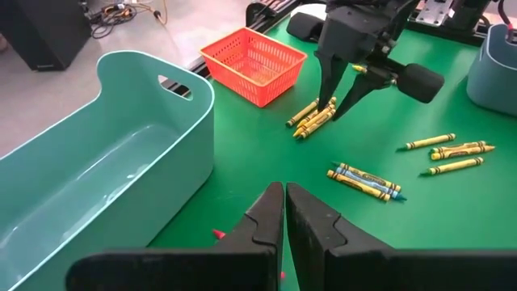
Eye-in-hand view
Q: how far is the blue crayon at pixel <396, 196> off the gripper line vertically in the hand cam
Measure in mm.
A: down by 110mm
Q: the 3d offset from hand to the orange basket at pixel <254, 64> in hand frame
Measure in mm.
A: left by 25mm / up by 35mm / forward by 430mm
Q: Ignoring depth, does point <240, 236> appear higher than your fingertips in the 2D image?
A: no
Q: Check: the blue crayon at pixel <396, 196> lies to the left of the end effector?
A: no
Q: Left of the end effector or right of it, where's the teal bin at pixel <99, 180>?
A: left
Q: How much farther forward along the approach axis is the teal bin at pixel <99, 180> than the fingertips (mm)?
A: about 211mm
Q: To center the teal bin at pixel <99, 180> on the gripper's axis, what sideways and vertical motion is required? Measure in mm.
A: left by 224mm / down by 102mm
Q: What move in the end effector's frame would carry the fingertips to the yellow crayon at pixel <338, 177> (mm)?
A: right by 88mm / down by 95mm / forward by 206mm
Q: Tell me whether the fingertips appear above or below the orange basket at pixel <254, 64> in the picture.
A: below
